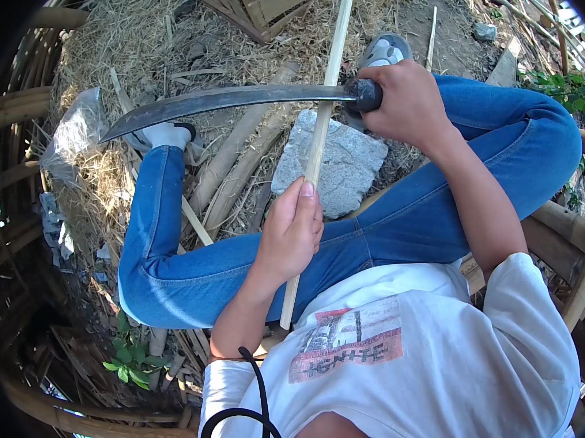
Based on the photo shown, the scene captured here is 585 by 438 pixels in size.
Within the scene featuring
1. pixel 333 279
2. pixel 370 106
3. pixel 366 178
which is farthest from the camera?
pixel 366 178

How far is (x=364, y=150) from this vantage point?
41.3cm

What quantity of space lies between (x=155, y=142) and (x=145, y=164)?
7.0cm

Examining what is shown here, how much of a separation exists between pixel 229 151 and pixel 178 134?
155mm

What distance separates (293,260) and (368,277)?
0.465 feet

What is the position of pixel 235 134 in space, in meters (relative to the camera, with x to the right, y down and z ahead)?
(-0.136, -0.199, 0.493)

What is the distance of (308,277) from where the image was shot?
0.367 metres

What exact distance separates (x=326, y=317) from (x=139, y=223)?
39.1cm

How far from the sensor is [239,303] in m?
0.269

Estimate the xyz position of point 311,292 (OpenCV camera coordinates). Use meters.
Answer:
(0.032, 0.125, 0.365)

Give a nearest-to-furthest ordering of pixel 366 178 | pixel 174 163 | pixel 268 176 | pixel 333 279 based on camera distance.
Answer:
1. pixel 333 279
2. pixel 366 178
3. pixel 174 163
4. pixel 268 176

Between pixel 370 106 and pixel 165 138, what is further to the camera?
pixel 165 138

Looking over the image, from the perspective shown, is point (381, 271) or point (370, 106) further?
point (381, 271)

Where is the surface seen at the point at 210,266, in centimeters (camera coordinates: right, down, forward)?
(-13.4, 7.7, 34.2)

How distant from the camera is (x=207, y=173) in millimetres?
530

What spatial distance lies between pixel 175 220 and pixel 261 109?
31.5cm

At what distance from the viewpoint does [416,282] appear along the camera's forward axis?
0.266 metres

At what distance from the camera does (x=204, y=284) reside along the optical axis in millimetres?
330

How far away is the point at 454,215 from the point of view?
0.902 ft

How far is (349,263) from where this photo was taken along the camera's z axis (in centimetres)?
34.6

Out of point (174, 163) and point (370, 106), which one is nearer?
point (370, 106)

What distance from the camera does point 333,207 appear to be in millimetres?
467

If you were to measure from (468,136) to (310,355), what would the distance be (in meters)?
0.398
